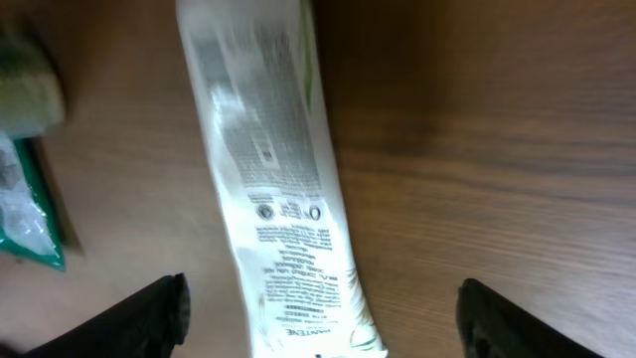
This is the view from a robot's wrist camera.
[request] Give the straight-line distance between the teal packet at 30,229 and the tool tip. Tell me briefly.
[reply] Around 12.8in, I'd say.
